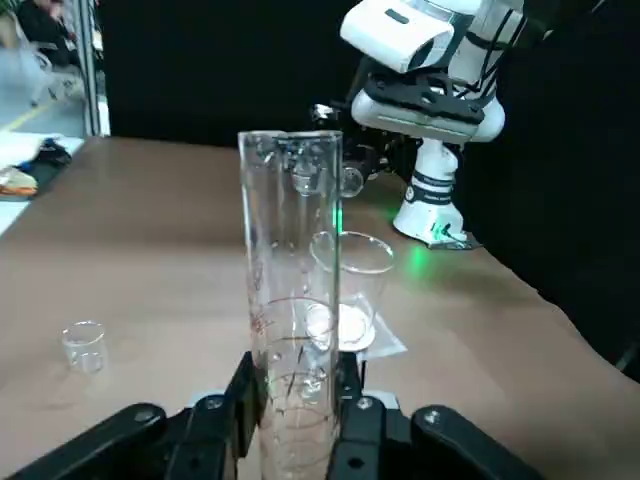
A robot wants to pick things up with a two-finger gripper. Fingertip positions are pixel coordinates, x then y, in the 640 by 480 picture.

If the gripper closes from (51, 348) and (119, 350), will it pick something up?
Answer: Yes

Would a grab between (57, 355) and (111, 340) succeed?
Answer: Yes

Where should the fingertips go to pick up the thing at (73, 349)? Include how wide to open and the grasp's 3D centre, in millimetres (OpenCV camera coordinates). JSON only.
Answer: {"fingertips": [[57, 355], [112, 341]], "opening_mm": 68, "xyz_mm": [-332, 145, 541]}

